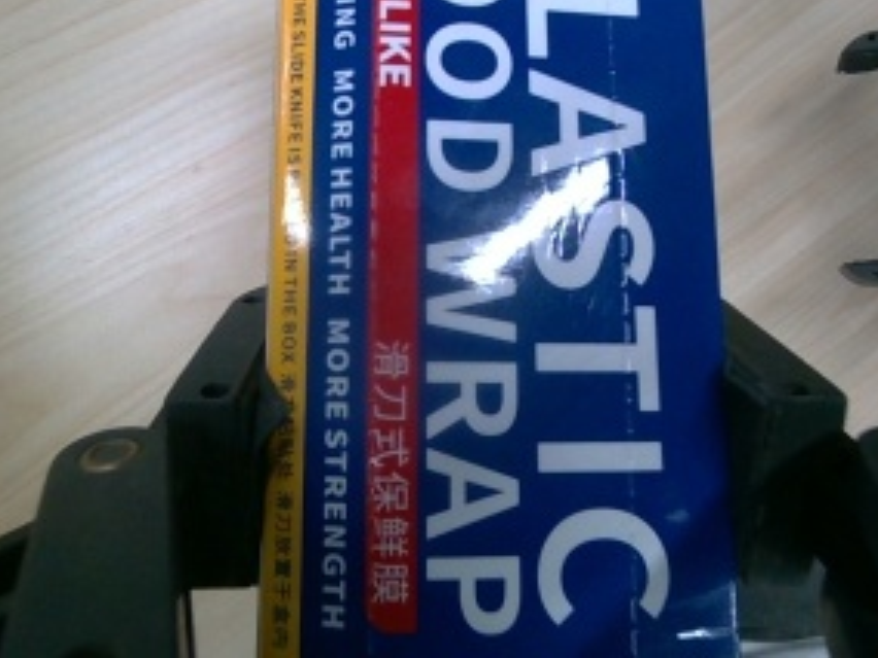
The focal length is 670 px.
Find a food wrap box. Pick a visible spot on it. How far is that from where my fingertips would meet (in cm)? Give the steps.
Where the fingertips would meet: at (462, 332), depth ≈ 11.4 cm
Food wrap box: at (499, 511), depth ≈ 7.7 cm
Ahead = object depth - fingertip depth = 7.7 - 11.4 = -3.7 cm
Right of the fingertips ≈ 0.1 cm
Down from the fingertips ≈ 1.8 cm
Distance = √(ahead² + right² + down²) = √((-3.7)² + 0.1² + 1.8²) = 4.1 cm
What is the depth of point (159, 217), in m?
0.259
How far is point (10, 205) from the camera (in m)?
0.246
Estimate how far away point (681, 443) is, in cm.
8.0
